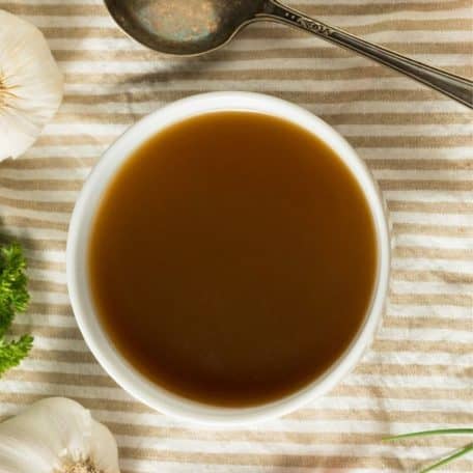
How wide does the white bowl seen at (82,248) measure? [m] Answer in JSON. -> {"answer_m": 0.114}
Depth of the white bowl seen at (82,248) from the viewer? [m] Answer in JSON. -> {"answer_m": 0.480}
